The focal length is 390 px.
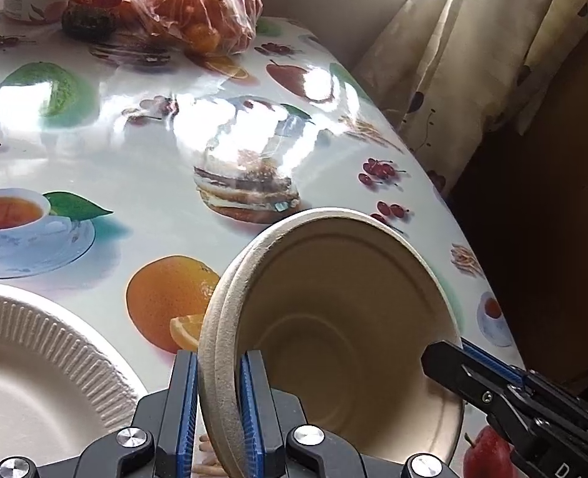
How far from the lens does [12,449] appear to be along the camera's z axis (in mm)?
112

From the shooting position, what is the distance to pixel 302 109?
43.8 cm

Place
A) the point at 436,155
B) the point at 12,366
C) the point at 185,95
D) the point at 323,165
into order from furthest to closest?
1. the point at 436,155
2. the point at 323,165
3. the point at 185,95
4. the point at 12,366

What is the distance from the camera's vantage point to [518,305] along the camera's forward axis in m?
0.927

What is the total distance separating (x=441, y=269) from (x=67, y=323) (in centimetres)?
34.8

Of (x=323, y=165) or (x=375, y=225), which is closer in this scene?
(x=375, y=225)

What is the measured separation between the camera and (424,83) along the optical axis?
0.597m

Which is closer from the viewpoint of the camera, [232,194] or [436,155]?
[232,194]

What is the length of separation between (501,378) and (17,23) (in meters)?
0.524

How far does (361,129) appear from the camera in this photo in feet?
1.558

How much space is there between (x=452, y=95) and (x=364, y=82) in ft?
0.860

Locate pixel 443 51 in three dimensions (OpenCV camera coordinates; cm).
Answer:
(26.8, -31.5, 56.6)

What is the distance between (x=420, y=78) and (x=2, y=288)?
671 mm

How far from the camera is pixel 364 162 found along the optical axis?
1.408 ft

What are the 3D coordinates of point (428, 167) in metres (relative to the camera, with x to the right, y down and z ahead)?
(0.249, -0.129, 0.664)

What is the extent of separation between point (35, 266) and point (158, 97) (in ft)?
0.680

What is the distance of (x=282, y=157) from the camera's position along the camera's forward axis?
354 mm

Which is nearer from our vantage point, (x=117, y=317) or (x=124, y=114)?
(x=117, y=317)

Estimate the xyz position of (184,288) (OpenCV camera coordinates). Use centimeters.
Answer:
(-6.5, 3.0, 22.0)

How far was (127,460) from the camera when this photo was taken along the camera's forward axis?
63mm

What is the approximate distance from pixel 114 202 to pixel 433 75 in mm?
571

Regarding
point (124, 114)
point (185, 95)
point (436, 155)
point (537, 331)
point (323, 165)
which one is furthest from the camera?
point (537, 331)

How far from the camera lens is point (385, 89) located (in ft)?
2.592
